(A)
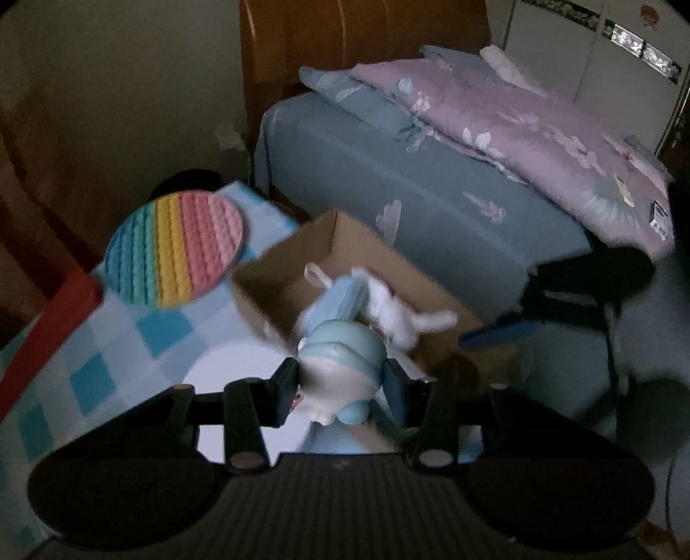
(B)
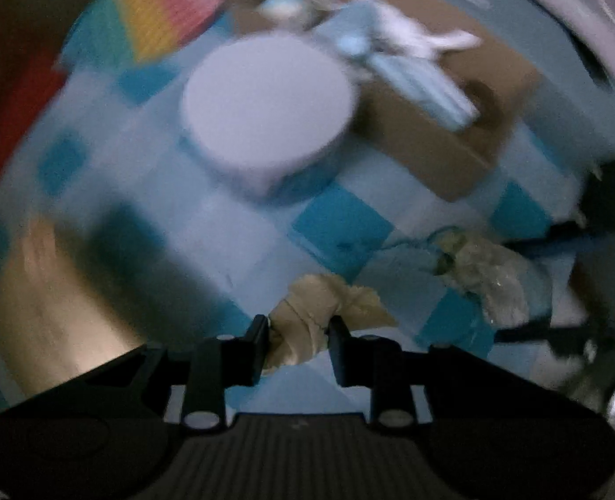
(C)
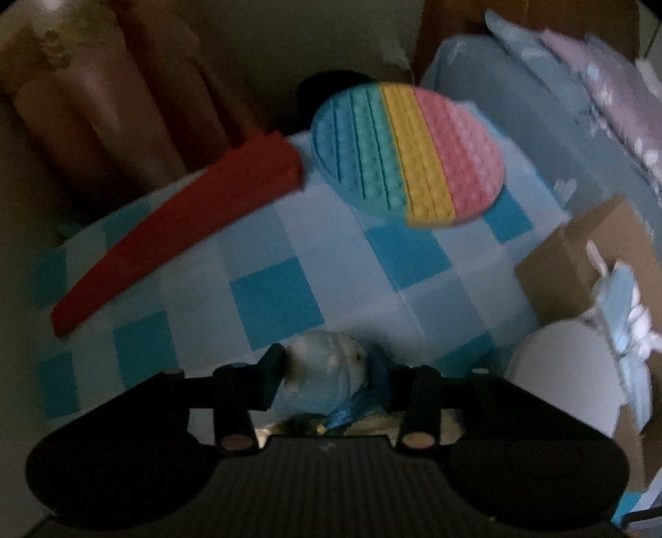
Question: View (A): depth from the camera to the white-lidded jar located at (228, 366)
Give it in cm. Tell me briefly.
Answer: Depth: 21.1 centimetres.

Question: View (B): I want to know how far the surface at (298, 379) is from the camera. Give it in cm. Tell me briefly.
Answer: 19.9 centimetres from the camera.

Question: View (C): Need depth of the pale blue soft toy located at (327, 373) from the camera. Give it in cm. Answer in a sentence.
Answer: The depth is 13.2 centimetres.

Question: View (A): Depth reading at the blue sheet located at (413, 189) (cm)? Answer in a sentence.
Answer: That's 65.4 centimetres.

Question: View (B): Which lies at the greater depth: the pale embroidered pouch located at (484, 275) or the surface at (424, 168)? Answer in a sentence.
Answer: The surface at (424, 168) is more distant.

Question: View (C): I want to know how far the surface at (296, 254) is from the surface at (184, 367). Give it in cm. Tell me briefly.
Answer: Estimated: 11.6 centimetres.

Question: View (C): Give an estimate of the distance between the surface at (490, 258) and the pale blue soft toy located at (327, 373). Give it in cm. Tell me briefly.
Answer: Roughly 17.3 centimetres.

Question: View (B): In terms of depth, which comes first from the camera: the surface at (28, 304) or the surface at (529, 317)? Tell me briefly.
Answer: The surface at (529, 317), it seems.

